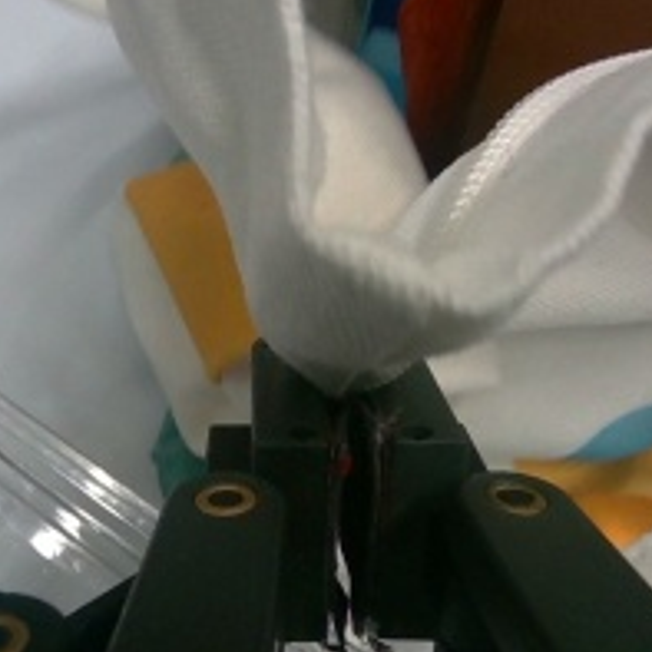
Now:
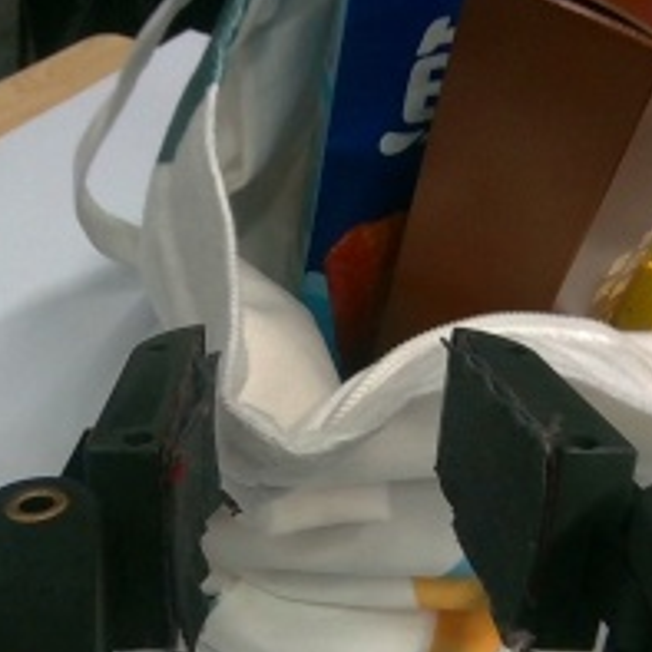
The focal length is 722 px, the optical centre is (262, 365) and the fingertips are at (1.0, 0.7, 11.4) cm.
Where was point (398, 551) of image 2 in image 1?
[502, 428]
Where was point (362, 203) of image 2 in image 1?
out of view
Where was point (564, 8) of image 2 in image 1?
out of view
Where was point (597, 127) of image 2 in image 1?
out of view
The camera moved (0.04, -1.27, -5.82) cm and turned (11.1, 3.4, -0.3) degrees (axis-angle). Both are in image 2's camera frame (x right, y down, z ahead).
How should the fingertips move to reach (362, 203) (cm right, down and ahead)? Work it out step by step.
Match in image 1: out of view, so can't triangulate
Depth by eye ≈ 22.2 cm
Right of the camera = (x − centre x) × depth / focal length = (362 − 262) × 22.2 / 722 = 3.1 cm
Down from the camera = (y − centre y) × depth / focal length = (203 − 365) × 22.2 / 722 = -5.0 cm
Offset = (right, down, depth) − fingertips = (3.1, -5.0, 22.2) − (1.0, 0.7, 11.4) = (2.1, -5.7, 10.8) cm
Between the fingers? no
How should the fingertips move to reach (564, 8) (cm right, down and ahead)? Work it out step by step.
Match in image 1: out of view, so can't triangulate
Depth by eye ≈ 14.9 cm
Right of the camera = (x − centre x) × depth / focal length = (564 − 262) × 14.9 / 722 = 6.2 cm
Down from the camera = (y − centre y) × depth / focal length = (8 − 365) × 14.9 / 722 = -7.4 cm
Offset = (right, down, depth) − fingertips = (6.2, -7.4, 14.9) − (1.0, 0.7, 11.4) = (5.2, -8.1, 3.5) cm
Between the fingers? no
